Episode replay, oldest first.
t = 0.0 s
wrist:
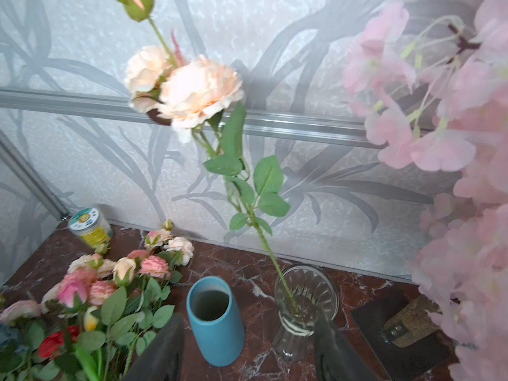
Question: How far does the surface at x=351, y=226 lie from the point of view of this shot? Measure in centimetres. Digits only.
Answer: 54.5

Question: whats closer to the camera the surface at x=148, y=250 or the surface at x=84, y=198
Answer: surface at x=148, y=250

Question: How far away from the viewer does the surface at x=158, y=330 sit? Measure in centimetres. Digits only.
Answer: 49.7

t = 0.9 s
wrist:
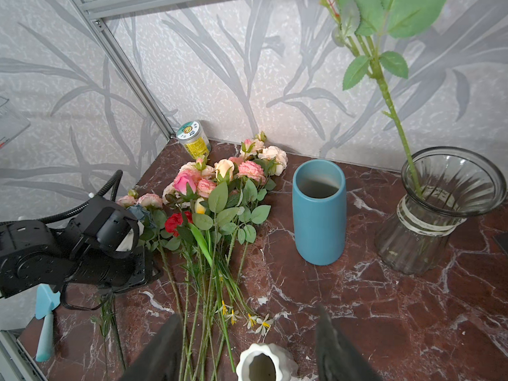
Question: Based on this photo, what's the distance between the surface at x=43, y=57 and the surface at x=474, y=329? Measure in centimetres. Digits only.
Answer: 101.9

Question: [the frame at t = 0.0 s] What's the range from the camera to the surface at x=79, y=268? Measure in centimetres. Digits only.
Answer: 54.2

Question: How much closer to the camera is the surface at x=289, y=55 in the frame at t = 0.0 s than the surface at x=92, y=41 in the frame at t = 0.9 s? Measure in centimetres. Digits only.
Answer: 28.1

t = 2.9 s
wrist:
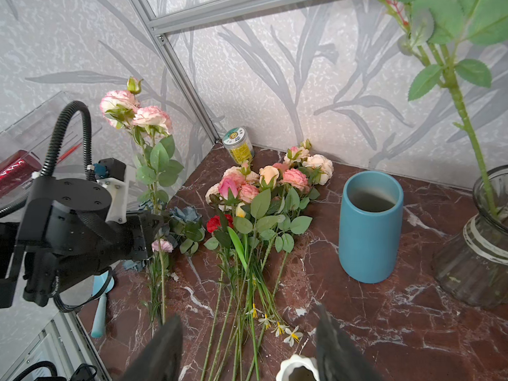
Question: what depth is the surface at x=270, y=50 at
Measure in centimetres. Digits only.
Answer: 53.1

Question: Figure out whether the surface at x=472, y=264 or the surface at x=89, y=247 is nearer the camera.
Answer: surface at x=89, y=247

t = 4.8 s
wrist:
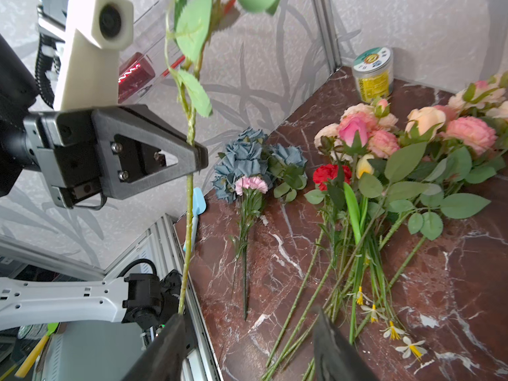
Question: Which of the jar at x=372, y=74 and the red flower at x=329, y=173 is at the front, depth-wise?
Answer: red flower

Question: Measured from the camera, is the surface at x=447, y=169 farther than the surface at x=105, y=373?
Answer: no

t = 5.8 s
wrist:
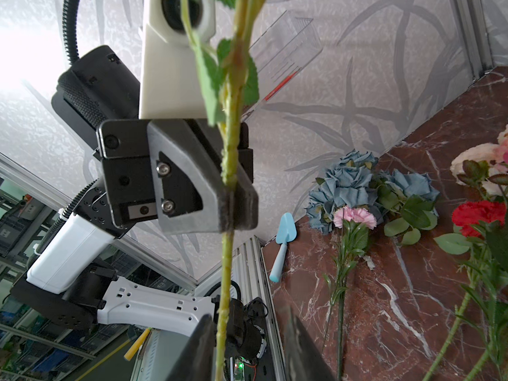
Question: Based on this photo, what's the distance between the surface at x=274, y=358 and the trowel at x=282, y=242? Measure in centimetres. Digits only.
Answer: 26.4

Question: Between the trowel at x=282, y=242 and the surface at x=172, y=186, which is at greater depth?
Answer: trowel at x=282, y=242

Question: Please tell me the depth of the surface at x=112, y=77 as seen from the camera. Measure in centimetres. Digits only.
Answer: 18.0

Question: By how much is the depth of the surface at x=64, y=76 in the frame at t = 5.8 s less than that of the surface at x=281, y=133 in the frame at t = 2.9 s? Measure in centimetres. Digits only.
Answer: 55.3

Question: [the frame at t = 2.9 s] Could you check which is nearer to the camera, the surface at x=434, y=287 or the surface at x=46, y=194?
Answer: surface at x=46, y=194

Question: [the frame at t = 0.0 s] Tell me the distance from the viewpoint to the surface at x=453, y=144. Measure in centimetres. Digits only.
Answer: 11.9

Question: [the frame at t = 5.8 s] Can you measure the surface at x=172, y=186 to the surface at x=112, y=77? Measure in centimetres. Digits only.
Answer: 11.7

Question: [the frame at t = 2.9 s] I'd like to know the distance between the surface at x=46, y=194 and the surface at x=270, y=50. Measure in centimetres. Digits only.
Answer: 50.3

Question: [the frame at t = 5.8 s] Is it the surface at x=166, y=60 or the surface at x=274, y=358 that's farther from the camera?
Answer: surface at x=274, y=358

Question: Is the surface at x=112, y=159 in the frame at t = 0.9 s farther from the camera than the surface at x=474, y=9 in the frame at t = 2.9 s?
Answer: yes

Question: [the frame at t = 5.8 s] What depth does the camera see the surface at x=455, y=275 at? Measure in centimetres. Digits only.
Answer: 35.3

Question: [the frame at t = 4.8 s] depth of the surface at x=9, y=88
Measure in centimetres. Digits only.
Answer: 17.4

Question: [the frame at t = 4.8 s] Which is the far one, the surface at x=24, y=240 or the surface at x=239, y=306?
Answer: surface at x=24, y=240

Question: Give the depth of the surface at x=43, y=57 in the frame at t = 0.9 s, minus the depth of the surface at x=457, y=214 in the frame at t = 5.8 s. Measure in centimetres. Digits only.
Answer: 20.7

